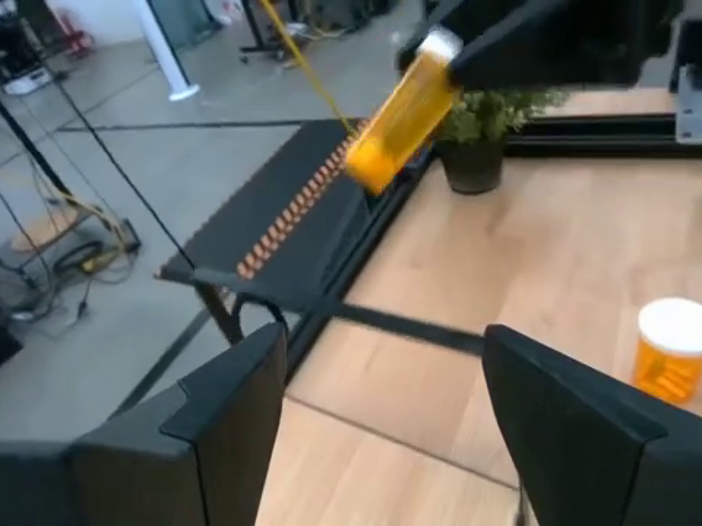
(1) Tell me how far into the scene point (78,174) sits, measured from the camera. No need to be exact.
Solution: 3.3 metres
(2) Point (685,352) and point (9,287): which of them is farther from the lens?
Solution: Point (9,287)
(3) Identify the one closer to the camera: point (82,301) or point (180,76).
Solution: Point (82,301)
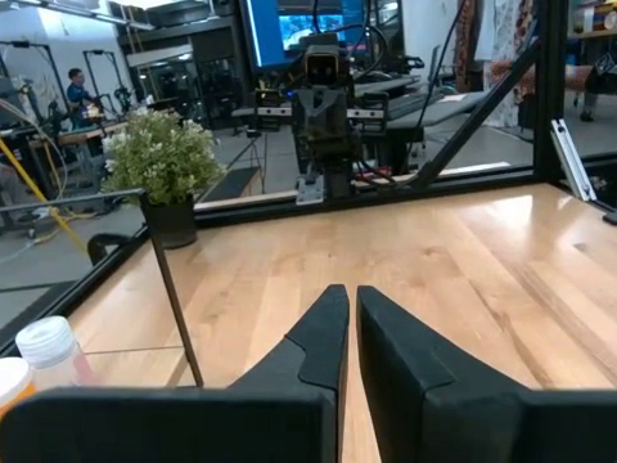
(4) Tell me how far into the scene point (388,154) sits, measured from the camera. No need to be exact.
Solution: 1.2 metres
(5) Point (167,170) and point (450,111): which of them is farther from the lens?
Solution: Point (450,111)
(6) Identify the one closer to the camera: point (464,125) or point (408,332).
Solution: Point (408,332)
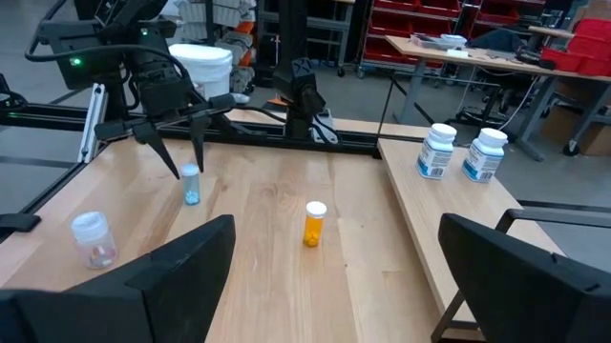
(7) Tell me how far into the scene point (68,62) sits, measured from the camera. No need to be exact.
Solution: 0.4 metres
(8) Point (259,165) and point (330,302): which of them is farther from the lens?
Solution: Point (259,165)
(9) Identify the one closer to the camera: point (436,290) or point (522,50).
Solution: Point (436,290)
